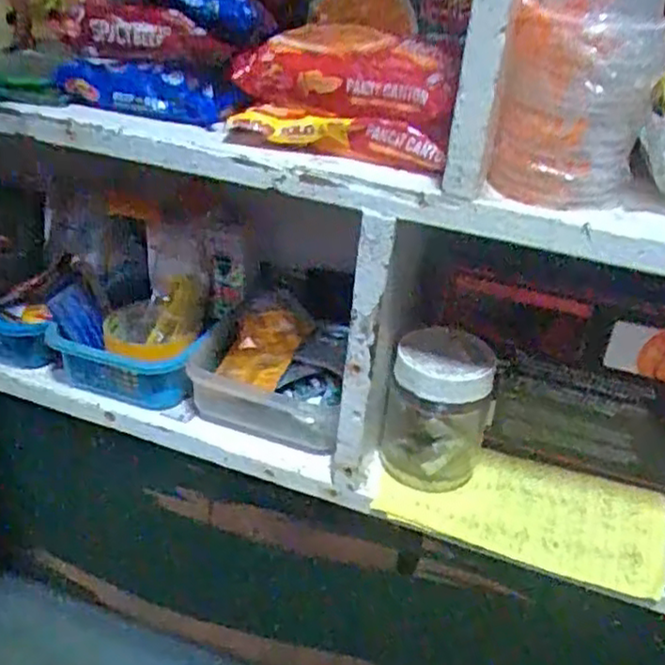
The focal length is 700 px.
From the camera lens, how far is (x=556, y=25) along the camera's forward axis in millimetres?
340

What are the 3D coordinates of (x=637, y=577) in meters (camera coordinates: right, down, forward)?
(0.199, 0.160, 0.456)

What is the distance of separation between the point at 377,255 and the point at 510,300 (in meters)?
0.118

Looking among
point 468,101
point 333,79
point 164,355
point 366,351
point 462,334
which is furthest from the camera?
point 164,355

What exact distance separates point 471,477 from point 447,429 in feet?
0.191

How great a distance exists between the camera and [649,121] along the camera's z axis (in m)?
0.370

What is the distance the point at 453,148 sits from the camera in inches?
14.65

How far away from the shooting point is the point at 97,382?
0.592m

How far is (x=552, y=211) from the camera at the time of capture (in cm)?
37.8

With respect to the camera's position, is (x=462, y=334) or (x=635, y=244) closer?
(x=635, y=244)

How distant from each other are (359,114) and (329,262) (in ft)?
0.921

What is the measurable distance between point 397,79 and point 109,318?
340 millimetres

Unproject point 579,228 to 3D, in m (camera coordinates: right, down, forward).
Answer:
(0.132, -0.055, 0.372)

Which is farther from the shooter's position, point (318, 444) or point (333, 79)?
point (318, 444)

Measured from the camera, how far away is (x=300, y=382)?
0.559 metres

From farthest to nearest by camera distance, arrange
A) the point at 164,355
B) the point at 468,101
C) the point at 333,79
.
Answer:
the point at 164,355
the point at 333,79
the point at 468,101

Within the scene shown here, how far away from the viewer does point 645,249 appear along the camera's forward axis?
0.362 meters

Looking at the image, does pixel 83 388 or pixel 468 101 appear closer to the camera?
pixel 468 101

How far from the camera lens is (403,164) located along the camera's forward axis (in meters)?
0.411

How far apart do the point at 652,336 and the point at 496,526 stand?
0.169 m

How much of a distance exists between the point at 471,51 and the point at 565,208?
0.323ft

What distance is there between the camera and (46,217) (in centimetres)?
64.8

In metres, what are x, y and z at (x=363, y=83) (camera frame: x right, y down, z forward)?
(0.018, -0.144, 0.404)
